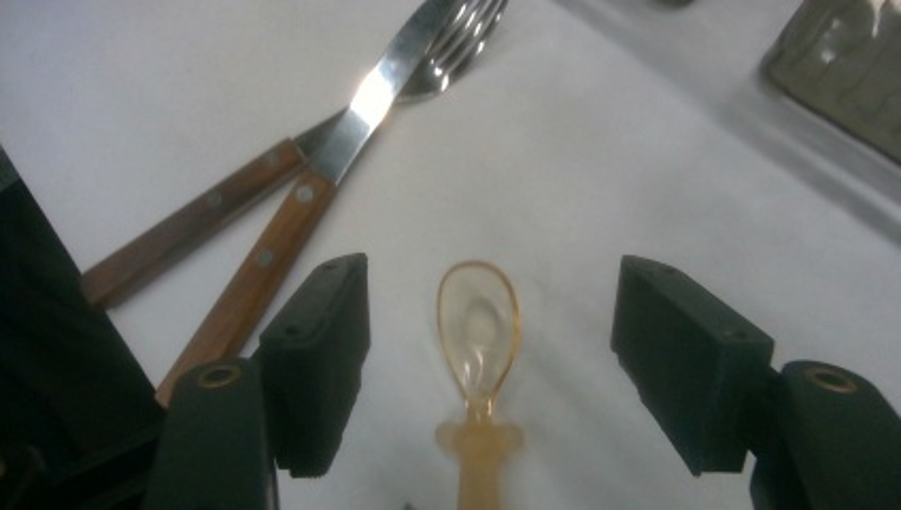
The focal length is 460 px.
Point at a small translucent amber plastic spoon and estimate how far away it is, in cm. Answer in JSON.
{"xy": [477, 298], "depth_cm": 16.3}
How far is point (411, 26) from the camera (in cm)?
19.1
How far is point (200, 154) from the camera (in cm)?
19.7
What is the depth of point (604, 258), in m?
0.161
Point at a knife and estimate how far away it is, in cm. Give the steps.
Location: (230, 324)
Edges: (291, 191), (323, 212)
Apparent size = √((323 − 291)² + (212 − 191)²) = 38 px
Real size ≈ 1.4 cm
Distance = focal length × real size / apparent size = 460 × 1.4 / 38 = 16.9 cm
